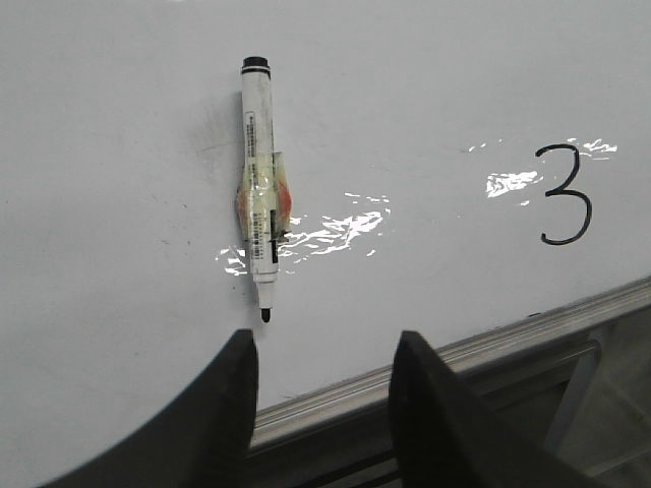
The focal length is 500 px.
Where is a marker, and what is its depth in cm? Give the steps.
Pixel: (262, 195)
Endpoints: (263, 58), (263, 320)
Span in the image = 320 - 58 = 262 px
Physical span ≈ 13.4 cm
Depth = focal length × physical span / span in the image = 500 × 13.4 / 262 = 25.6 cm
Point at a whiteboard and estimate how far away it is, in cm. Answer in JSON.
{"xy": [417, 109], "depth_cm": 30.3}
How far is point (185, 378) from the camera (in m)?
0.270
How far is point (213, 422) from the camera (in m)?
0.075
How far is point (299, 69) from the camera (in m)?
0.286
